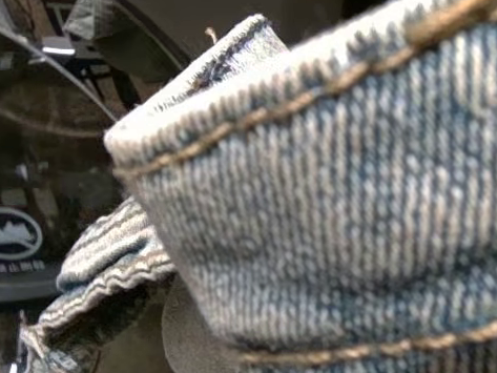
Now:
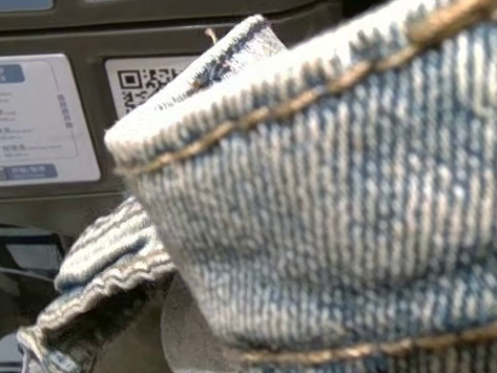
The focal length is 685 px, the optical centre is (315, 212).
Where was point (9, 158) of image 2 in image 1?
out of view
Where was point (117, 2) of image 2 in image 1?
out of view
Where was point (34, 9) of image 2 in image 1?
out of view
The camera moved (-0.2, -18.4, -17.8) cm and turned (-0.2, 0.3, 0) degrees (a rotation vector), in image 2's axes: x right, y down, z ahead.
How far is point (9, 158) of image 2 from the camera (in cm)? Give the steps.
Match in image 1: out of view, so can't triangulate
Estimated depth ≈ 47.0 cm
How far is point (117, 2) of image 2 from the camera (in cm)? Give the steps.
Match in image 1: out of view, so can't triangulate
Estimated depth ≈ 40.2 cm
